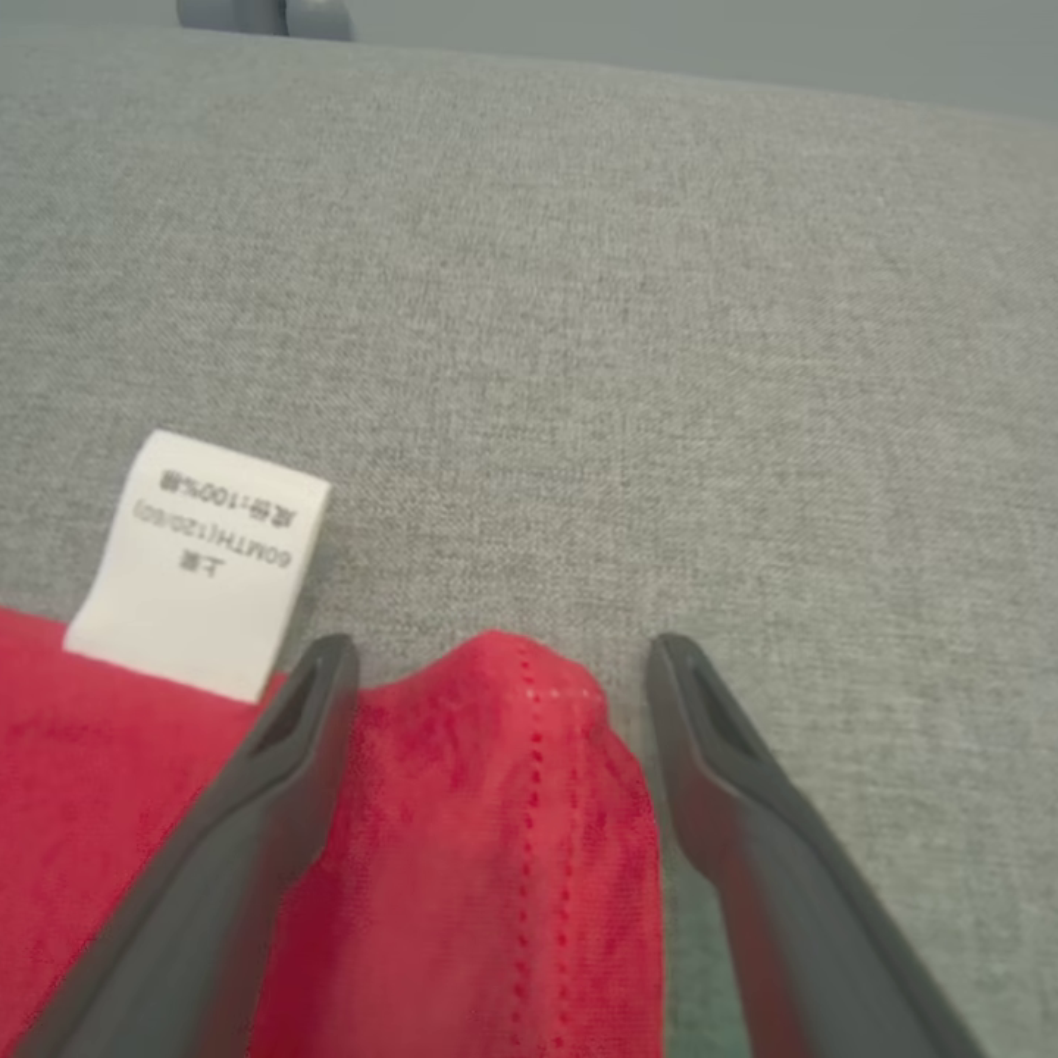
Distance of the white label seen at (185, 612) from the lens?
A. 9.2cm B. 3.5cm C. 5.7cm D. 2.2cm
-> A
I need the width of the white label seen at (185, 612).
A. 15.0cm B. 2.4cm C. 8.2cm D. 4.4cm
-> B
